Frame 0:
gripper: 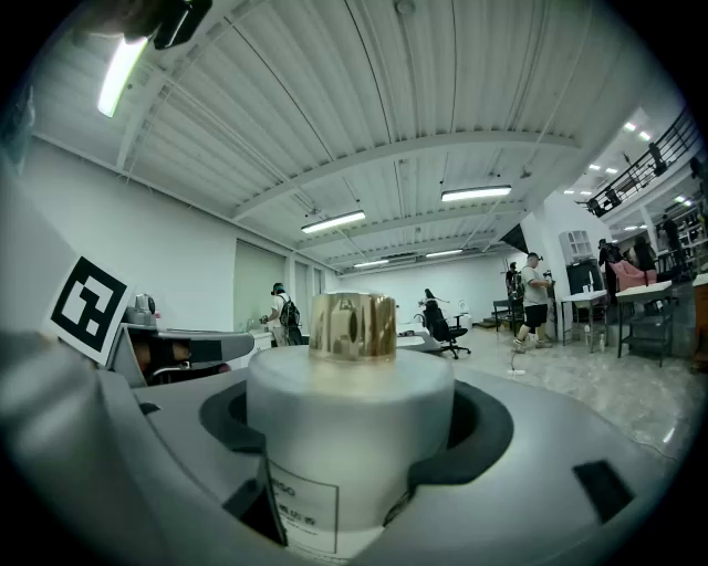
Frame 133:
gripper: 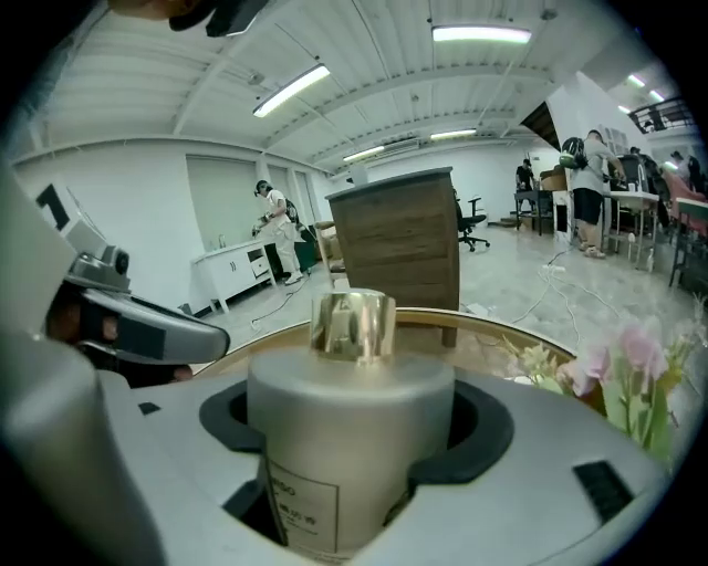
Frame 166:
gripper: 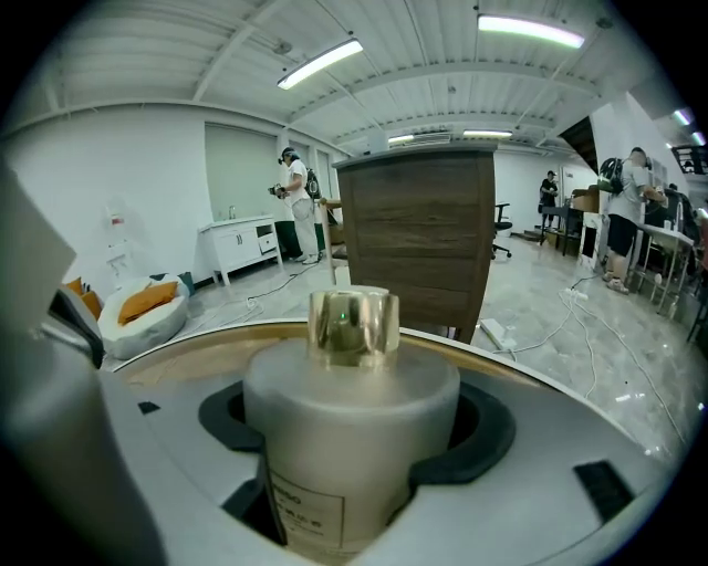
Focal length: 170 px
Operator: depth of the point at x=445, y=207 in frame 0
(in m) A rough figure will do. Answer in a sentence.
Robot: Seen from the camera, the point at x=445, y=207 in frame 0 lies at a depth of 2.9 m.
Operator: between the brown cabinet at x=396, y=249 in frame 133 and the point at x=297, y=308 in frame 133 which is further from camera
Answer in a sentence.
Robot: Ranking the brown cabinet at x=396, y=249 in frame 133 and the point at x=297, y=308 in frame 133 by depth, the farther comes out as the point at x=297, y=308 in frame 133.
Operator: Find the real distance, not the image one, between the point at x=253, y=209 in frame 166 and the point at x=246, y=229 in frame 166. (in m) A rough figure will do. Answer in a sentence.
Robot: The distance of the point at x=253, y=209 in frame 166 from the point at x=246, y=229 in frame 166 is about 1.0 m.
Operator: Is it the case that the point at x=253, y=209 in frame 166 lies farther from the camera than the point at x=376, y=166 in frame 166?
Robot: yep
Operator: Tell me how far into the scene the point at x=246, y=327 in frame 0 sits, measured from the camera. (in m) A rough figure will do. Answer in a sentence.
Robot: Seen from the camera, the point at x=246, y=327 in frame 0 lies at a depth of 2.6 m.
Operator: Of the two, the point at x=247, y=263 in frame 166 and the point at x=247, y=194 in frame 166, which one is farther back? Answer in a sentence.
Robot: Of the point at x=247, y=263 in frame 166 and the point at x=247, y=194 in frame 166, the one sitting further away is the point at x=247, y=194 in frame 166.
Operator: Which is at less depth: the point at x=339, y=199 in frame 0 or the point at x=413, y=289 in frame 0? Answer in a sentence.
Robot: In the comparison between the point at x=339, y=199 in frame 0 and the point at x=413, y=289 in frame 0, the closer to the camera is the point at x=339, y=199 in frame 0.
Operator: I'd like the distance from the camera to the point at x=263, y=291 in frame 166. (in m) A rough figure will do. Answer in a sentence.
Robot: The camera sees the point at x=263, y=291 in frame 166 at a depth of 1.6 m.
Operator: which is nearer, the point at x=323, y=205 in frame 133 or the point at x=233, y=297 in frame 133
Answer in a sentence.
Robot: Of the two, the point at x=323, y=205 in frame 133 and the point at x=233, y=297 in frame 133, the one nearest the camera is the point at x=233, y=297 in frame 133.
